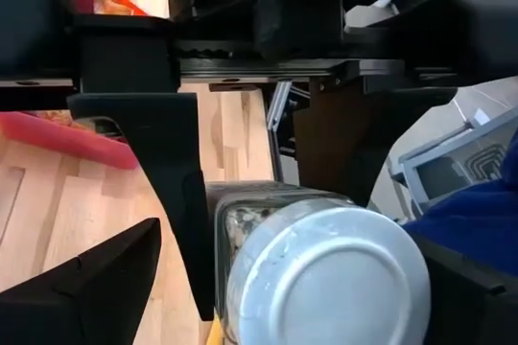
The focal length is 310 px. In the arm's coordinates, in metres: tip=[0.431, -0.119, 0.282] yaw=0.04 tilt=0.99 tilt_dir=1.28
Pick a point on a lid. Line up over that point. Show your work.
Lid: pixel (329, 278)
Spot straight below the gripper: (259, 229)
Offset right in the image ≈ -0.009 m (as if seen from straight overhead; perspective puts the point's pixel right of the landing spot)
Offset up in the image ≈ -0.027 m
Image right, in the arm's axes = (cos(yaw), sin(yaw)) = (cos(0.04), sin(0.04)) = (0.999, 0.040)
Image up, in the arm's axes = (-sin(yaw), cos(yaw)) = (-0.040, 0.999)
Move = offset right × image right + offset up × image up = -0.009 × (0.999, 0.040) + (-0.027) × (-0.040, 0.999) = (-0.008, -0.027) m
Target = tip + move = (0.431, -0.119) + (-0.008, -0.027) = (0.423, -0.146) m
Distance to move = √((-0.008)² + (-0.027)²) = 0.028 m
Lined up before the move (within 0.02 m)? 0.028 ≥ 0.02, so no
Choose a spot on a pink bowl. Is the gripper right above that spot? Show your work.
Pink bowl: pixel (27, 128)
Spot straight below the gripper: (259, 229)
Offset right in the image ≈ -0.145 m
Offset up in the image ≈ 0.194 m
Image right, in the arm's axes = (cos(yaw), sin(yaw)) = (cos(0.04), sin(0.04)) = (0.999, 0.040)
Image up, in the arm's axes = (-sin(yaw), cos(yaw)) = (-0.040, 0.999)
Move = offset right × image right + offset up × image up = -0.145 × (0.999, 0.040) + 0.194 × (-0.040, 0.999) = (-0.153, 0.188) m
Target = tip + move = (0.431, -0.119) + (-0.153, 0.188) = (0.278, 0.069) m
Distance to move = √((-0.153)² + 0.188²) = 0.242 m
Lined up (within 0.02 m)? 0.242 ≥ 0.02, so no
